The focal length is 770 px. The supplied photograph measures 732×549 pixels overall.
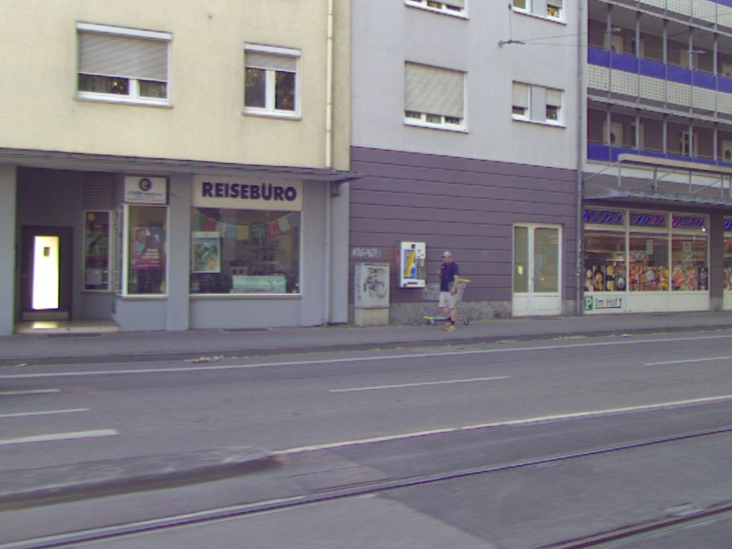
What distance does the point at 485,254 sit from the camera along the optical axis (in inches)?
784

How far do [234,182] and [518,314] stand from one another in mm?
7869

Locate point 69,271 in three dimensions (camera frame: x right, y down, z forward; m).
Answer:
(-6.83, -0.07, 17.46)

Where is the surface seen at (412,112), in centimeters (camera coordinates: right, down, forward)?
(110, -379, 1862)

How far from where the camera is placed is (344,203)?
17.5 metres

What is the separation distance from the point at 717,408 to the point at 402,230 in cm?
1093

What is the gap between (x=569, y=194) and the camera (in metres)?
21.5

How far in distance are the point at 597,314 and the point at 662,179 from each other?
5901 millimetres

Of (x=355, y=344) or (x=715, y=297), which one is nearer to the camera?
(x=355, y=344)

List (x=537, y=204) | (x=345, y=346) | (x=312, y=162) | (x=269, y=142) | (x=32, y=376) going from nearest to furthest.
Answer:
(x=32, y=376) → (x=345, y=346) → (x=312, y=162) → (x=269, y=142) → (x=537, y=204)

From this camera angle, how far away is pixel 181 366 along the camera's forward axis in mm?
11339

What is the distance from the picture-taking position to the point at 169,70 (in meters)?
15.6

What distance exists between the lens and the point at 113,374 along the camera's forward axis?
10.1 m

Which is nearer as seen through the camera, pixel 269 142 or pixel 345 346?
pixel 345 346

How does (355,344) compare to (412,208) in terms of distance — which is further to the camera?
(412,208)

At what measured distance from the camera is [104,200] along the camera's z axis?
683 inches

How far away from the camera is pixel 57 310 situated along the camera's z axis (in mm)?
17328

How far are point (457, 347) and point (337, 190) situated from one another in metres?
4.91

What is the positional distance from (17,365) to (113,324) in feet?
14.1

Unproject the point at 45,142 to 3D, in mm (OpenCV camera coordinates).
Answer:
(-6220, -2464, 14593)

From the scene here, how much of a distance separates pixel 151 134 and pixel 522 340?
28.0ft

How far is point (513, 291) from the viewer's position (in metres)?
20.6

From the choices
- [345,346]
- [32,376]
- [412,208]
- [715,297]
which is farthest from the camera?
[715,297]
